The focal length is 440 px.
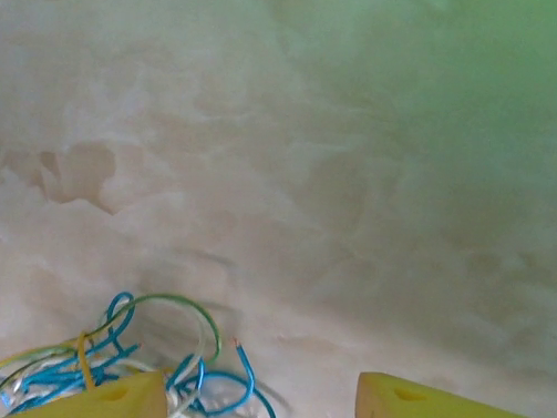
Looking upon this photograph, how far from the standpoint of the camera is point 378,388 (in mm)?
80

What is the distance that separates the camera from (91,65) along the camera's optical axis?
175 millimetres

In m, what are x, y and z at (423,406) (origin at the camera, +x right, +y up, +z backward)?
(0.025, -0.034, -0.073)

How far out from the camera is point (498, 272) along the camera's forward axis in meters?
0.128

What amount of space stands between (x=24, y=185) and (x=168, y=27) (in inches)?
3.60

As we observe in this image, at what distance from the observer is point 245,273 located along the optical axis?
15.1 cm

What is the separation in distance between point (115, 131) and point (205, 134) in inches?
1.55

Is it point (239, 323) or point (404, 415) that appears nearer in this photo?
point (404, 415)

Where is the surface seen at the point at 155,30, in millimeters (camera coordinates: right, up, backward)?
(-47, 68, -166)

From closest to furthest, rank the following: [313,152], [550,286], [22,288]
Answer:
[550,286]
[313,152]
[22,288]

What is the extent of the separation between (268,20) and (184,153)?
5.5 centimetres

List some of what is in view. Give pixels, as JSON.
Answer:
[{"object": "cables", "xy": [114, 364]}]

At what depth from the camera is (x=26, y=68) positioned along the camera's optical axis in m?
0.185

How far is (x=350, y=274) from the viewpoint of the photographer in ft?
0.461

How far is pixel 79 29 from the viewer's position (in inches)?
6.99

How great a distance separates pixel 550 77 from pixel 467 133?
0.026 metres

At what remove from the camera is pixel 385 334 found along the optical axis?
0.447 ft

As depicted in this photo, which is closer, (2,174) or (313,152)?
(313,152)
